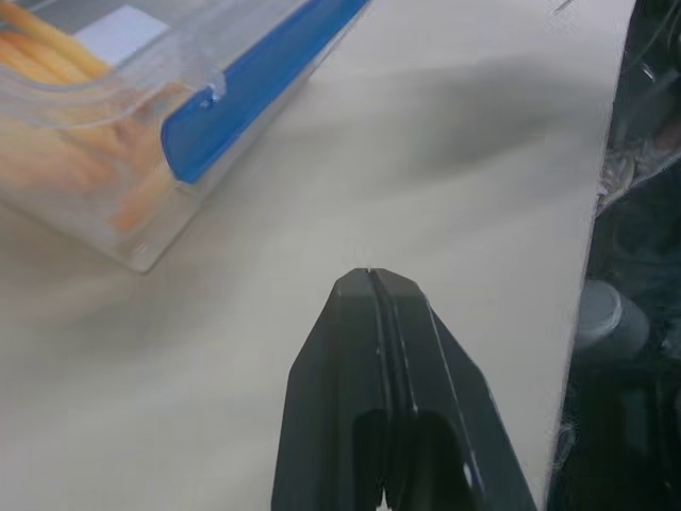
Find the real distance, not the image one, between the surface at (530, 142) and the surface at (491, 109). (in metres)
about 0.033 metres

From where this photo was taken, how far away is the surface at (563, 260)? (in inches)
about 8.5 inches

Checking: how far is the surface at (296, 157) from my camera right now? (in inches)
about 8.4 inches

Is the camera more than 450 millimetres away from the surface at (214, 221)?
no

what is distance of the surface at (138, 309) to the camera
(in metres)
about 0.158 metres

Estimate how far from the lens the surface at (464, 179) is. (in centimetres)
about 23.0 centimetres

